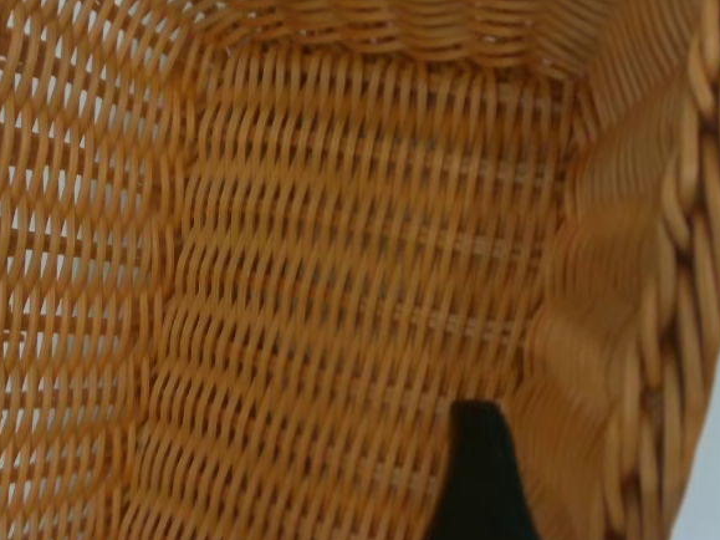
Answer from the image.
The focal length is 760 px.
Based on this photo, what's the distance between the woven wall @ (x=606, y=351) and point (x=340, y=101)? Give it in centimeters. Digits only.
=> 12.3
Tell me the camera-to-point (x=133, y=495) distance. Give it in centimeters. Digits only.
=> 26.4
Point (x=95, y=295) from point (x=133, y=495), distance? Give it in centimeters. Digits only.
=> 7.3
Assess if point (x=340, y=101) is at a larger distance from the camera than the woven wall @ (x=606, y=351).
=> yes
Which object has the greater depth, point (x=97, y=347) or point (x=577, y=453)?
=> point (x=97, y=347)
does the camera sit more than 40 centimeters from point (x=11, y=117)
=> no
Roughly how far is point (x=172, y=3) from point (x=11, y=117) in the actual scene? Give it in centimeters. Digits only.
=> 6.2
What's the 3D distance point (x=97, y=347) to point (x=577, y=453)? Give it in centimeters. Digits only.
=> 16.2
